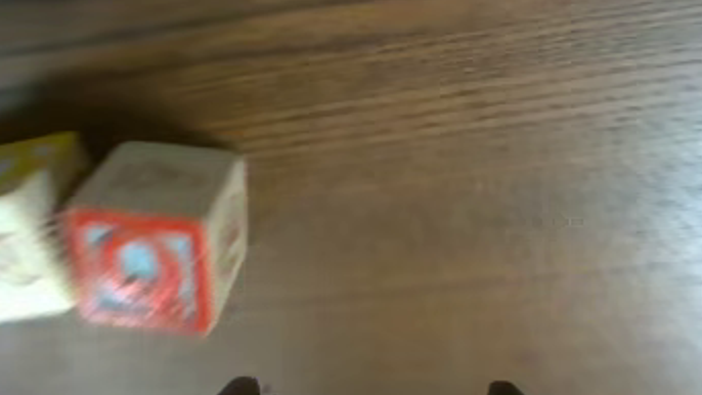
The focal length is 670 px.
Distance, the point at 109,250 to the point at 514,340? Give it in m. 0.108 metres
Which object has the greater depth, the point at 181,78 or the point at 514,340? the point at 514,340
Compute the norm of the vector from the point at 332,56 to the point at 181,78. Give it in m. 0.036 metres
